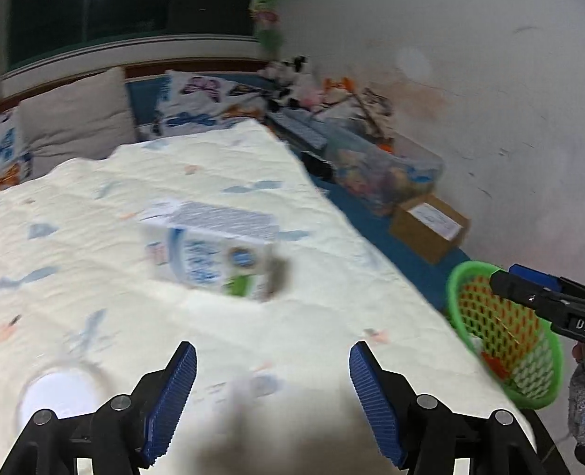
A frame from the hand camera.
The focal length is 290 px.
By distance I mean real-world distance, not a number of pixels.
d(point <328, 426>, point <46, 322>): 247 millimeters.
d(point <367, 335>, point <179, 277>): 169 millimeters.
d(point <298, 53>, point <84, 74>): 1479 millimeters.
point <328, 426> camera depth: 162 millimeters.
